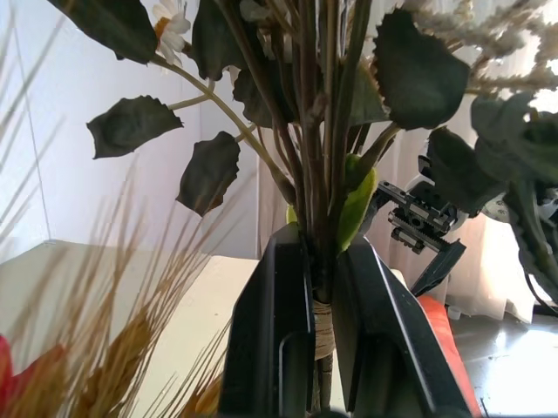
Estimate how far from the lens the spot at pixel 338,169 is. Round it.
About 8 centimetres.

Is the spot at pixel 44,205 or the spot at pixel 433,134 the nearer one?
The spot at pixel 433,134.

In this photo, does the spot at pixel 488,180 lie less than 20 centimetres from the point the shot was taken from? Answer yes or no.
Yes.

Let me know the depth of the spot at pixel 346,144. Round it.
About 7 centimetres.

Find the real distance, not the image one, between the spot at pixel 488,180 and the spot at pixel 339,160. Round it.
About 4 centimetres.

